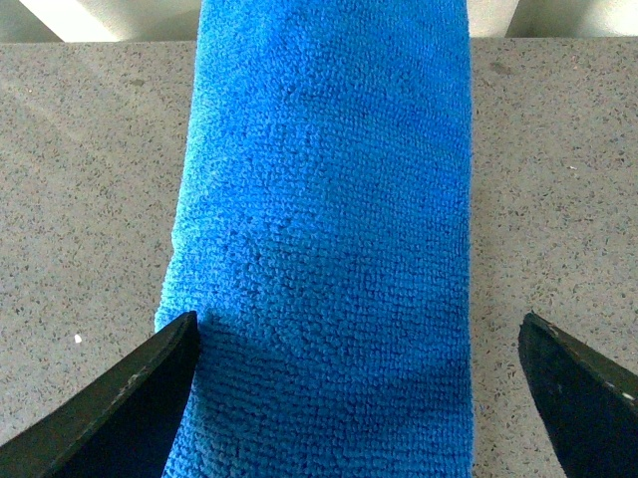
> Can you measure point (103, 51) to the towel at (320, 229)?
36.1 centimetres
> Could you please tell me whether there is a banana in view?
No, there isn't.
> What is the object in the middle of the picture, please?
A blue towel or cloth.
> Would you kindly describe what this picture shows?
A blue terry cloth lies on a speckled grey-beige surface, with dark gripper fingers visible at the lower left and right.
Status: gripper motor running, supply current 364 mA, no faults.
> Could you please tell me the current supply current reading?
The supply current is 364 mA.
